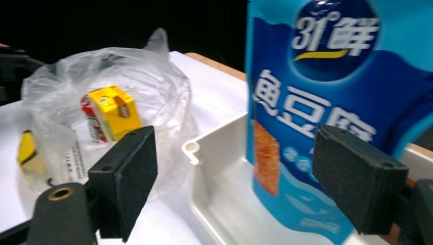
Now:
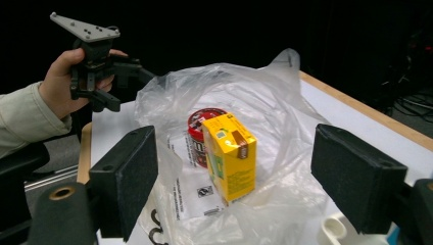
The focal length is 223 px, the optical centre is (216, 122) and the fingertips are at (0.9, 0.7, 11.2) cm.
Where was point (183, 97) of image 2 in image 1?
[75, 79]
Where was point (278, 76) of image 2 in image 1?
[155, 51]
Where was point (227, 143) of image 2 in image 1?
[107, 105]
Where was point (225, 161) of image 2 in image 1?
[110, 122]
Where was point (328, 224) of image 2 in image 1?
[187, 145]
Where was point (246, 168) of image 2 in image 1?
[132, 126]
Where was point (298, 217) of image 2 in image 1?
[177, 148]
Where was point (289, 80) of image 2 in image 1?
[163, 52]
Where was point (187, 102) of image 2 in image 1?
[81, 84]
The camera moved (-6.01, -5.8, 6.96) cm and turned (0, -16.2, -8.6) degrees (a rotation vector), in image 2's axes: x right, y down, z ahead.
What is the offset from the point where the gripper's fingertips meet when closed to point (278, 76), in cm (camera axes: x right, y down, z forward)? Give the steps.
In image 1: (155, 51)
Lens distortion: small
With the camera's turn undone = (155, 51) rotated by (0, 16.2, 8.6) degrees = (230, 50)
Disparity in x = 230 - 278 = -48 px
Pixels from centre = 230 - 216 = 14 px
Depth = (focal length * move right - pixels from centre * move ahead) / disparity = (223 * (-6.01) - 14 * 6.96) / (-48) = (-1340.23 - 97.44) / (-48) = -1437.67 / (-48) = 30.0 cm
Right of the camera = (x - centre x) * depth / focal length = (278 - 216) * 30.0 / 223 = 8.3 cm
Down from the camera = (y - centre y) * depth / focal length = (76 - 122) * 30.0 / 223 = -6.2 cm
From the fingertips = (right, down, depth) - fingertips = (8.3, -6.2, 30.0) - (0.9, 0.7, 11.2) = (7.4, -6.9, 18.8) cm
Between the fingers? no
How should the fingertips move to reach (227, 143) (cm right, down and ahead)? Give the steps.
In image 1: (107, 105)
Lens distortion: small
With the camera's turn undone = (107, 105) rotated by (0, 16.2, 8.6) degrees = (180, 96)
Disparity in x = 180 - 227 = -47 px
Pixels from centre = 180 - 216 = -36 px
Depth = (focal length * move right - pixels from centre * move ahead) / disparity = (223 * (-6.01) - (-36) * 6.96) / (-47) = (-1340.23 - (-250.56)) / (-47) = -1089.67 / (-47) = 23.2 cm
Right of the camera = (x - centre x) * depth / focal length = (227 - 216) * 23.2 / 223 = 1.1 cm
Down from the camera = (y - centre y) * depth / focal length = (143 - 122) * 23.2 / 223 = 2.2 cm
From the fingertips = (right, down, depth) - fingertips = (1.1, 2.2, 23.2) - (0.9, 0.7, 11.2) = (0.2, 1.5, 12.0) cm
Between the fingers? no
